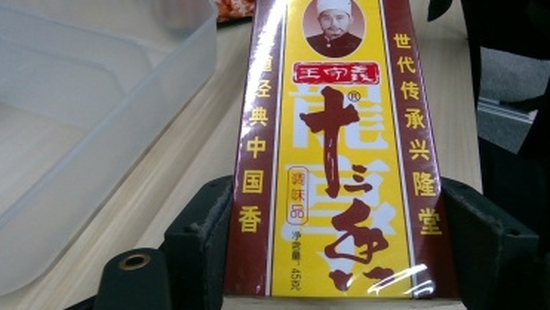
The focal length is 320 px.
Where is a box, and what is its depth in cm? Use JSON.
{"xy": [338, 233], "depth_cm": 8.5}
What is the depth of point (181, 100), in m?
0.23
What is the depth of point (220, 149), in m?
0.22
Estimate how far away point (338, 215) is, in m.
0.09
